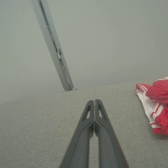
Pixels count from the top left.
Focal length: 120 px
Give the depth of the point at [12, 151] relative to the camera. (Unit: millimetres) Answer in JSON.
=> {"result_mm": 247}
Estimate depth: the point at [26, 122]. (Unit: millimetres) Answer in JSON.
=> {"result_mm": 328}
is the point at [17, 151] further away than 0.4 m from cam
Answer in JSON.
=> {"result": false}
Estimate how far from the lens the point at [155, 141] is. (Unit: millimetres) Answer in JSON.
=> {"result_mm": 189}
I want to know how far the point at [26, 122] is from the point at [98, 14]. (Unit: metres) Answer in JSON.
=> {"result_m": 0.581}
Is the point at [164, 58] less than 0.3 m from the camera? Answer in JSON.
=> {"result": false}
